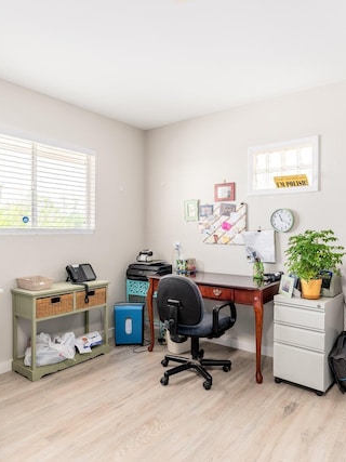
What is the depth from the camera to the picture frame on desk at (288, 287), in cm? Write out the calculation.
Opposite edges: (289, 274), (285, 295)
True size across the line of sight ≈ 18.1 cm
Apparent size = √((289 − 285)² + (295 − 274)²) = 21 px
Focal length ≈ 330 px
Distance = focal length × true size / apparent size = 330 × 18.1 / 21 = 284.4 cm
